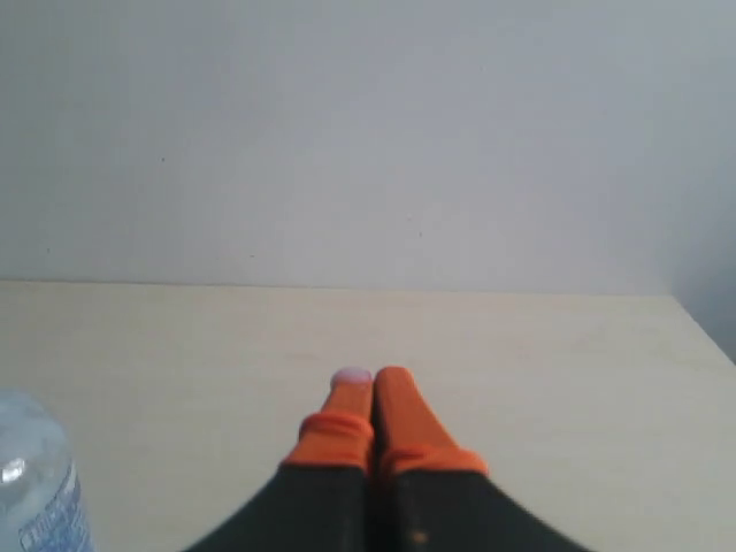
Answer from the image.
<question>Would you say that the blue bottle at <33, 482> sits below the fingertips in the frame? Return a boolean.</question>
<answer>True</answer>
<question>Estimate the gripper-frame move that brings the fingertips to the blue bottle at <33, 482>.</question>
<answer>6.2 in to the left, 4.8 in down and 4.6 in forward</answer>
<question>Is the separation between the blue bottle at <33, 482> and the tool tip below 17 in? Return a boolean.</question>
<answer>True</answer>
